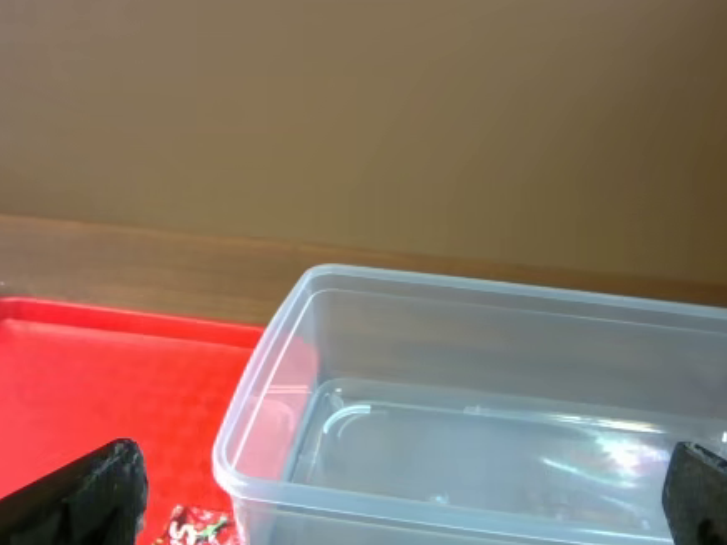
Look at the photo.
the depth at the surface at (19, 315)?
Roughly 454 mm.

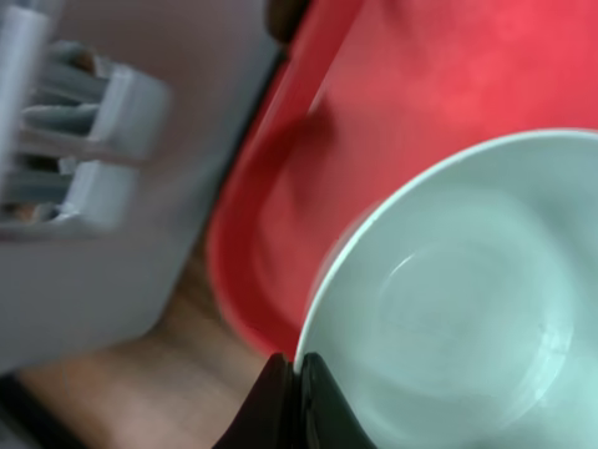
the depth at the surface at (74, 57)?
Roughly 109 mm.

